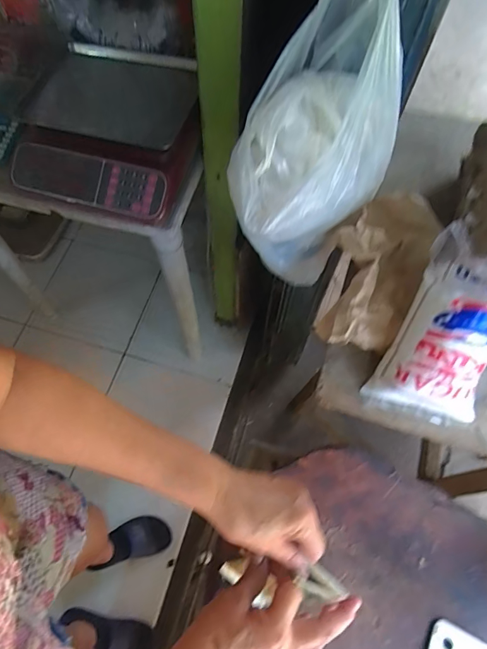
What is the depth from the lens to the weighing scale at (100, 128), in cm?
76.2
